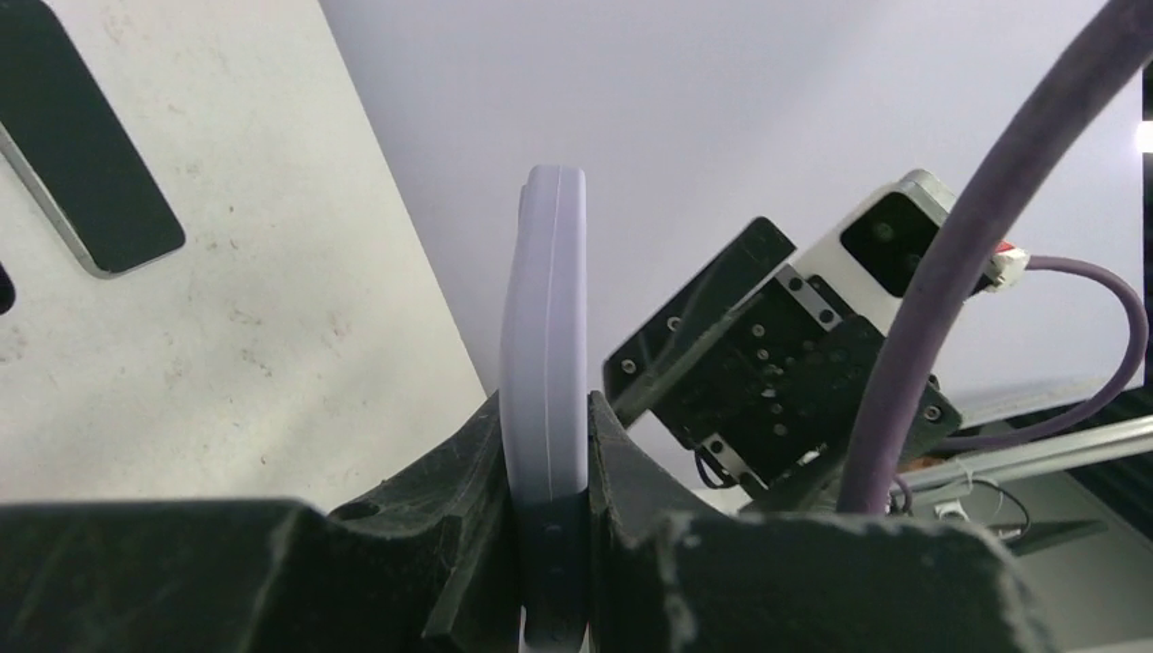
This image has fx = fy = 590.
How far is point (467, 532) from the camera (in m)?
0.070
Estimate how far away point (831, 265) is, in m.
0.270
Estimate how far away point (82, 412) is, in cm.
28.7
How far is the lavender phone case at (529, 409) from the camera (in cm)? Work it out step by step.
Physical size ≈ 1.3 cm
Edge pixels: (499, 409), (586, 409)
Size in pixels = 586 - 499 = 87 px
Distance = focal length × physical size / size in pixels = 590 × 1.3 / 87 = 8.8 cm
